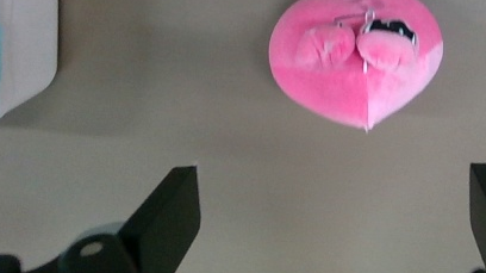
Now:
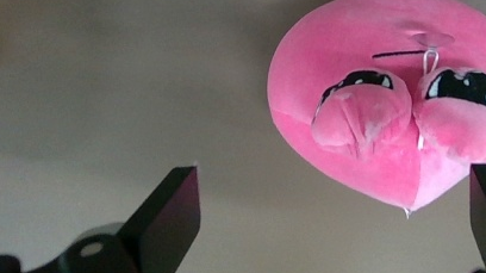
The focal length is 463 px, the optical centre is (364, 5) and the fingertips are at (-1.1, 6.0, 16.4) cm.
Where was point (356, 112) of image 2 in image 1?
[319, 38]
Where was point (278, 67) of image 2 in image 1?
[275, 36]
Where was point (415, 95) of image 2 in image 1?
[356, 33]
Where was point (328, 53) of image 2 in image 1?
[306, 21]
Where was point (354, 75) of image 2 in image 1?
[320, 24]
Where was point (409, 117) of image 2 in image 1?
[353, 45]
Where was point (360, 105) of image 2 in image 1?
[321, 34]
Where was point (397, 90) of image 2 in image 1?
[345, 28]
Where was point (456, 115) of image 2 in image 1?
[379, 38]
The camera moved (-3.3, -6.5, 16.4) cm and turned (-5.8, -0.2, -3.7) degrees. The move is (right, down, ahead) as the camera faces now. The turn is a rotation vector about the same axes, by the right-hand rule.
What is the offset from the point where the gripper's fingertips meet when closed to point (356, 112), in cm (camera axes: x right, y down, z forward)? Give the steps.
Match in image 1: (319, 38)
Lens distortion: small
With the camera's turn undone = (319, 38) rotated by (5.8, 0.2, 3.7) degrees = (320, -12)
Disparity in y = -12 - 112 = -124 px
Pixels from centre = -12 - 5 = -17 px
Depth = (focal length · move down - pixels from centre · move ahead) / disparity = (463 · (-6.5) - (-17) · 16.4) / (-124) = (-3009.5 - (-278.8)) / (-124) = -2730.7 / (-124) = 22.0 cm
Right of the camera = (x - centre x) · depth / focal length = (356 - 364) · 22.0 / 463 = -0.4 cm
Down from the camera = (y - centre y) · depth / focal length = (112 - 5) · 22.0 / 463 = 5.1 cm
From the fingertips = (right, down, depth) - fingertips = (-0.4, 5.1, 22.0) - (-1.1, 6.0, 16.4) = (0.7, -0.9, 5.6) cm
Is that point where the fingertips would close? no
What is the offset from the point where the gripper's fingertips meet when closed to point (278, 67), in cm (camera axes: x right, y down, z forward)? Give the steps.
Match in image 1: (275, 36)
Lens distortion: small
With the camera's turn undone = (275, 36) rotated by (5.8, 0.2, 3.7) degrees = (276, -17)
Disparity in y = -17 - 67 = -84 px
Pixels from centre = -17 - 5 = -22 px
Depth = (focal length · move down - pixels from centre · move ahead) / disparity = (463 · (-6.5) - (-22) · 16.4) / (-84) = (-3009.5 - (-360.8)) / (-84) = -2648.7 / (-84) = 31.5 cm
Right of the camera = (x - centre x) · depth / focal length = (278 - 364) · 31.5 / 463 = -5.9 cm
Down from the camera = (y - centre y) · depth / focal length = (67 - 5) · 31.5 / 463 = 4.2 cm
From the fingertips = (right, down, depth) - fingertips = (-5.9, 4.2, 31.5) - (-1.1, 6.0, 16.4) = (-4.8, -1.8, 15.1) cm
Is that point where the fingertips would close? no
